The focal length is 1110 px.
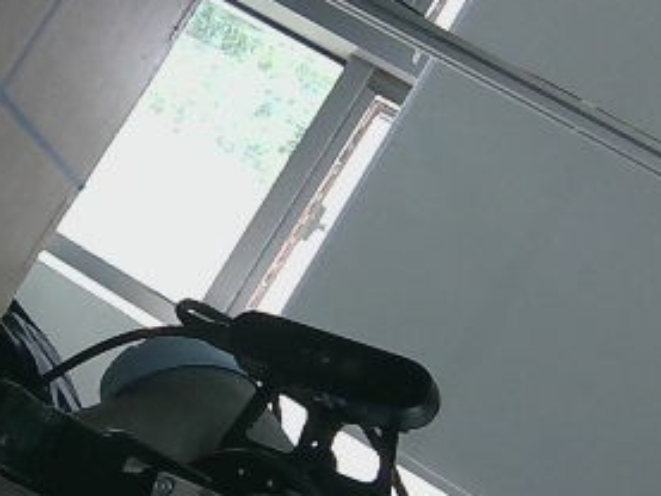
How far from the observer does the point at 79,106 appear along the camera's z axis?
1205 millimetres

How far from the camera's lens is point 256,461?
0.424 meters

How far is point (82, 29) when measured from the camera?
109.6 centimetres

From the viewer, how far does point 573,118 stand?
141.5 cm

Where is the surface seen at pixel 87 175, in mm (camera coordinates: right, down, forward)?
(-303, -91, 1358)

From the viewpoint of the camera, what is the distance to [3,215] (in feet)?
3.834

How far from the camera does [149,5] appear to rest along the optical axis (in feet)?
4.048

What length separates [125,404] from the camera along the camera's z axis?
0.524m

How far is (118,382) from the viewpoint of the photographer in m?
0.555

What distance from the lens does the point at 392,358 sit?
43.2 centimetres

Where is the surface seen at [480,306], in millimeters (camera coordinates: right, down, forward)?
(226, 90, 1738)
